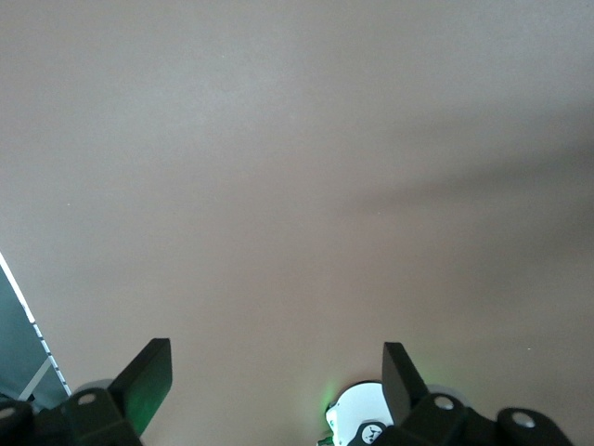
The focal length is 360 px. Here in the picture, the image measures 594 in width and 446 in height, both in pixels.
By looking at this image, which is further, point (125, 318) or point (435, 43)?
point (125, 318)

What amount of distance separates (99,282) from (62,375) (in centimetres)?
26.0

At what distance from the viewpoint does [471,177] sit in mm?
563

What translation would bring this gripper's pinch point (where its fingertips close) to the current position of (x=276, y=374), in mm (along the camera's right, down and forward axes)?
(-37, 232, 551)

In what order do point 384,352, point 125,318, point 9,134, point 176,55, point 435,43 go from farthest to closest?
point 125,318 → point 9,134 → point 176,55 → point 435,43 → point 384,352

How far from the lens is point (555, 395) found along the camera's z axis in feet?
2.21

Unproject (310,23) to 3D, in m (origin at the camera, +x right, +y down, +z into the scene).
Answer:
(0.015, -0.292, 0.514)

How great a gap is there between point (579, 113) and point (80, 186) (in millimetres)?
804

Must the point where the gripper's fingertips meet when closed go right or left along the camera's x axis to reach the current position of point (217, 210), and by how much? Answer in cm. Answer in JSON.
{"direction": "left", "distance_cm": 13.0}

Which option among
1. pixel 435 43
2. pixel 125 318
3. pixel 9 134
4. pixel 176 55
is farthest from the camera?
pixel 125 318

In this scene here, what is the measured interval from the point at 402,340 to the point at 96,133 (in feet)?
2.12

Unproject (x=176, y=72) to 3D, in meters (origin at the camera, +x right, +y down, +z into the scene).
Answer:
(-0.189, -0.238, 0.550)

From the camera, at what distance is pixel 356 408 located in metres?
0.69

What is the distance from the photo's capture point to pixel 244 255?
2.094 feet

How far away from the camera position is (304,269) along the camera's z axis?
0.64 metres

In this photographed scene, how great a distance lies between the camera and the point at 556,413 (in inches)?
27.03

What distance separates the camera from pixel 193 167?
59.6 centimetres

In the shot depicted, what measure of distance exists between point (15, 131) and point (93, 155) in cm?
13.6

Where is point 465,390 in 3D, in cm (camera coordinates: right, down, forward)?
(31.9, 31.6, 68.8)

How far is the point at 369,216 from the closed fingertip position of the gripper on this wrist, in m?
0.46

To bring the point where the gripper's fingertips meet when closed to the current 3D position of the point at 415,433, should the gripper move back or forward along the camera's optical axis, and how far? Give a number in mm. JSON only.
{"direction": "back", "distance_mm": 75}

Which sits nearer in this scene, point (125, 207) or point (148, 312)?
point (125, 207)

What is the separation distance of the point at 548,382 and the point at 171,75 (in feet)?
2.80

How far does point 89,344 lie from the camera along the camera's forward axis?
730 mm

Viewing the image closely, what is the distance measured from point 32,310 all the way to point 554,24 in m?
1.01

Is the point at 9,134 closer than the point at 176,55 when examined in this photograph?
No

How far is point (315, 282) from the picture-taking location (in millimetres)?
643
